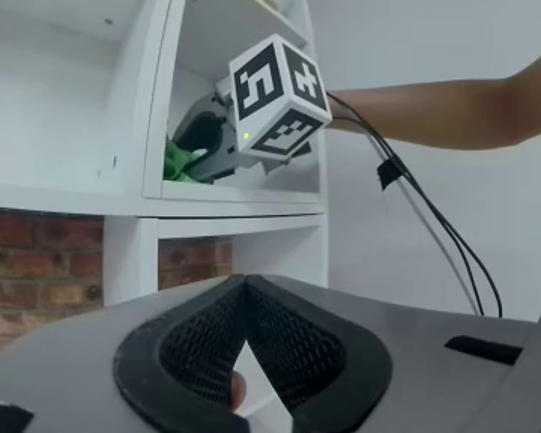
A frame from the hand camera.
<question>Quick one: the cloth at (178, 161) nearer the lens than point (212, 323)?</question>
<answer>nope</answer>
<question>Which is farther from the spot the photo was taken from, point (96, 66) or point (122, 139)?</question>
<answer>point (96, 66)</answer>
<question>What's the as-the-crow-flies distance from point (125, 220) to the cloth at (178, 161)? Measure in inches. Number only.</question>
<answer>3.5</answer>
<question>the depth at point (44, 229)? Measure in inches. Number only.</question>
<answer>11.5</answer>
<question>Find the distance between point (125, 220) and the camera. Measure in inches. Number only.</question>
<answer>7.9</answer>
